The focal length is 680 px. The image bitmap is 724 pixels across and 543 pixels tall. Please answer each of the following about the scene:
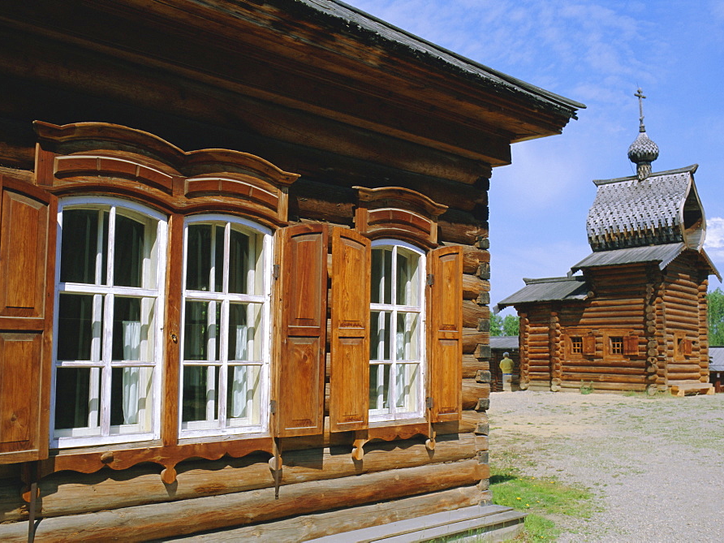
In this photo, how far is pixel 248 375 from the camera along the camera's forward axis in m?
5.11

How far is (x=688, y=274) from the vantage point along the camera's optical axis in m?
26.0

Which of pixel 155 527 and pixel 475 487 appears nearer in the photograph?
pixel 155 527

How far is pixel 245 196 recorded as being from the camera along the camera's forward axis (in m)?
4.98

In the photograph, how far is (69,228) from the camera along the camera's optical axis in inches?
174

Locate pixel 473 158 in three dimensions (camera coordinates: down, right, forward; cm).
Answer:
(-114, 112, 683)

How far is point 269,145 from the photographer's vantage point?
17.4 ft

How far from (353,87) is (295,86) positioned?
0.55m

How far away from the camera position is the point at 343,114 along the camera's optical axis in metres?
5.70

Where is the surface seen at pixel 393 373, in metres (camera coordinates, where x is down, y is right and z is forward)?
(0.90, 0.27, 5.96)

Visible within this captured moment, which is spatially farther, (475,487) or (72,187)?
(475,487)

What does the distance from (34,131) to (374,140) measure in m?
2.83

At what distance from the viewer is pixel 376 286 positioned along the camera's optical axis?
19.9 ft

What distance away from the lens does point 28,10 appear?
4.16 m

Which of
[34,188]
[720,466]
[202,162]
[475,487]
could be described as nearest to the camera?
[34,188]

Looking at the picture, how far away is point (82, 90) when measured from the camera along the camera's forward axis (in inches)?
175

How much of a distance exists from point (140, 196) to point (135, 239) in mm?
361

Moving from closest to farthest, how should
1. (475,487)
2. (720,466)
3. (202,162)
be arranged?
(202,162), (475,487), (720,466)

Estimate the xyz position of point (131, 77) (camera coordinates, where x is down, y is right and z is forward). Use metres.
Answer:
(-1.32, -1.57, 4.64)

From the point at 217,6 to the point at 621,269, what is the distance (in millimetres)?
22911

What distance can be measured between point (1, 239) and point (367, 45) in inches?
115

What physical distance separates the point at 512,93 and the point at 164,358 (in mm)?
3875

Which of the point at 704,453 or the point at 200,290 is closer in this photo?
the point at 200,290
